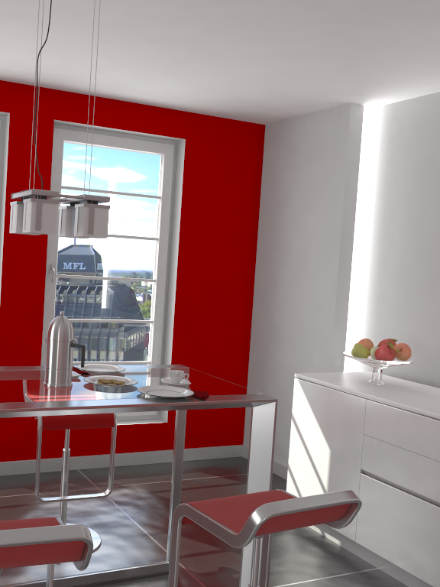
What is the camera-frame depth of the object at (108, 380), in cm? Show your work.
Edges: (84, 379), (136, 380)
Physical span across the view ≈ 20.9 cm
Apparent span = √((136 - 84)² + (380 - 379)²) = 52 px
Focal length ≈ 680 px
Depth = focal length × physical span / apparent span = 680 × 20.9 / 52 = 273.3 cm
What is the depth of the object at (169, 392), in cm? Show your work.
Edges: (138, 390), (193, 392)
Physical span across the view ≈ 21.0 cm
Apparent span = √((193 - 138)² + (392 - 390)²) = 55 px
Depth = focal length × physical span / apparent span = 680 × 21.0 / 55 = 259.6 cm
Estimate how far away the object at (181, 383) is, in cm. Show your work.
Edges: (161, 380), (190, 383)
Physical span across the view ≈ 12.2 cm
Apparent span = √((190 - 161)² + (383 - 380)²) = 29 px
Depth = focal length × physical span / apparent span = 680 × 12.2 / 29 = 286.1 cm
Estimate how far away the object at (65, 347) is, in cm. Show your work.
Edges: (63, 311), (60, 386)
Physical span across the view ≈ 29.3 cm
Apparent span = √((63 - 60)² + (386 - 311)²) = 75 px
Depth = focal length × physical span / apparent span = 680 × 29.3 / 75 = 265.7 cm
